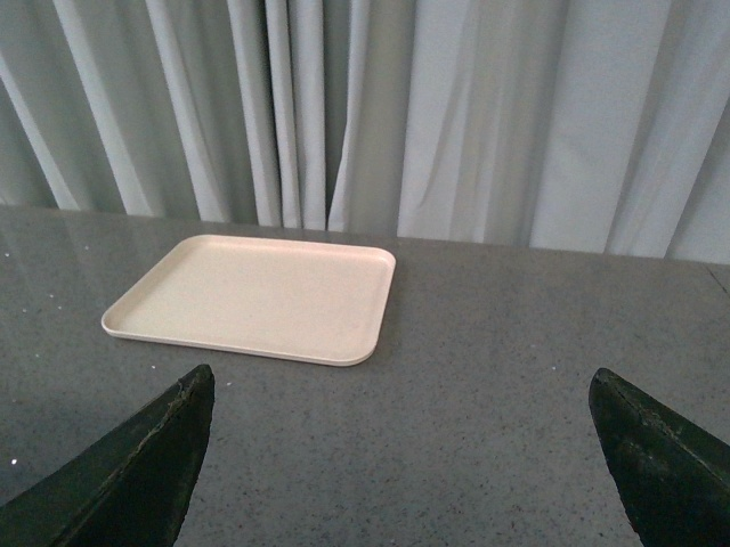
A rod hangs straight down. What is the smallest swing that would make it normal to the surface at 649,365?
Approximately 0 degrees
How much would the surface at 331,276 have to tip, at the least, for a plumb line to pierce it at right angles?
Approximately 0 degrees
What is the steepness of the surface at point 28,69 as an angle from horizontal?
Approximately 87 degrees
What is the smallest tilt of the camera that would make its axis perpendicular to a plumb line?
Approximately 32 degrees
